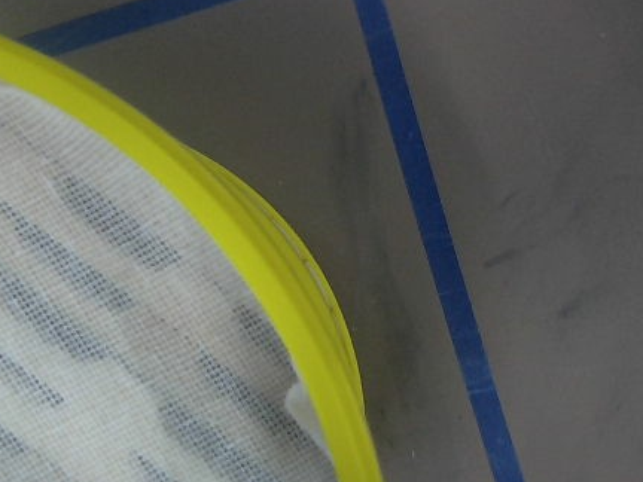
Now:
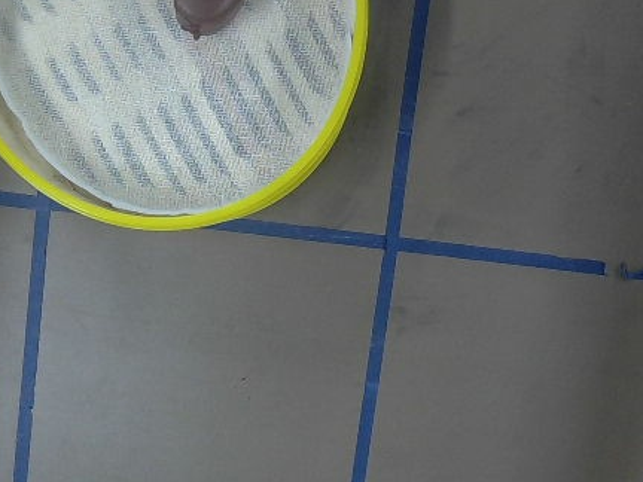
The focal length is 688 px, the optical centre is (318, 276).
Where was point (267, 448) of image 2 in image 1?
out of view
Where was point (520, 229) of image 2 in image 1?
out of view
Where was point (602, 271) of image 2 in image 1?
out of view
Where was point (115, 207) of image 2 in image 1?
out of view
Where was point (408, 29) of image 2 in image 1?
[407, 207]
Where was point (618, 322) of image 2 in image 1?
out of view
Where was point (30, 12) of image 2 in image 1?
out of view
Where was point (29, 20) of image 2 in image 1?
out of view
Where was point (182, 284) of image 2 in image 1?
out of view
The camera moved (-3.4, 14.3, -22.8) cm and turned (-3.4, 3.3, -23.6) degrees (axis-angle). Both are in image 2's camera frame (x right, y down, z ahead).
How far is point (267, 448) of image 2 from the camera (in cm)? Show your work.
Same point in image 1: out of view, so can't triangulate
Depth ≈ 50.1 cm
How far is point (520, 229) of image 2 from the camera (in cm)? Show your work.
Same point in image 1: out of view, so can't triangulate
Depth ≈ 48.6 cm
